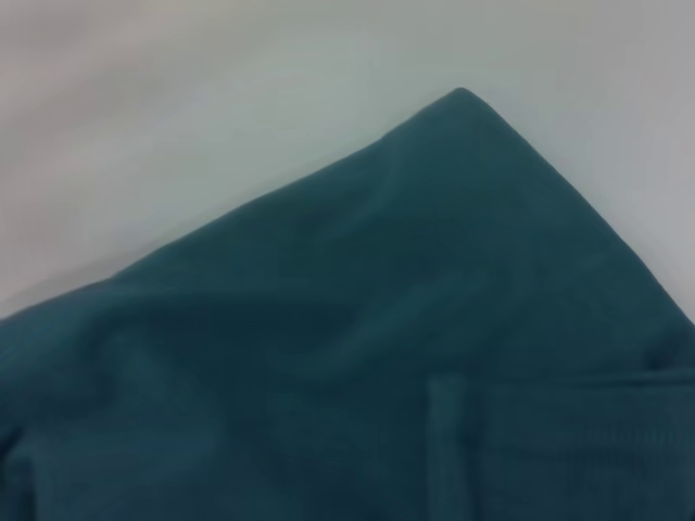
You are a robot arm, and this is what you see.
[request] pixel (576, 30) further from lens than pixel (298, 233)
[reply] Yes
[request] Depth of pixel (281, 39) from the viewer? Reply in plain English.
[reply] I'd estimate 13.3 inches.
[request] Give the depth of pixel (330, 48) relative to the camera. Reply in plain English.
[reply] Depth: 13.2 inches.
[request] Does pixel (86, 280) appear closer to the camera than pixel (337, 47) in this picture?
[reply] Yes
